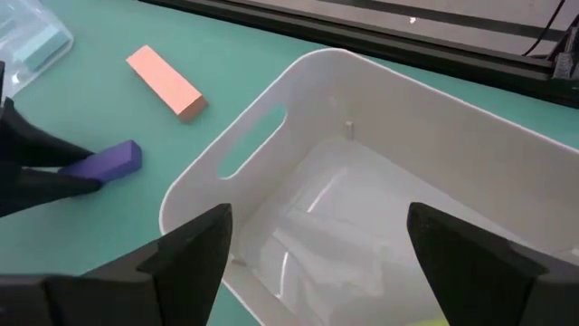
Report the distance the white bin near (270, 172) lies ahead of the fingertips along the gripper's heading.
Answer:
9.5 cm
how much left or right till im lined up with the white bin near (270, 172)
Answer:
2.5 cm left
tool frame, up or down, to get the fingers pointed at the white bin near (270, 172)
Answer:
down
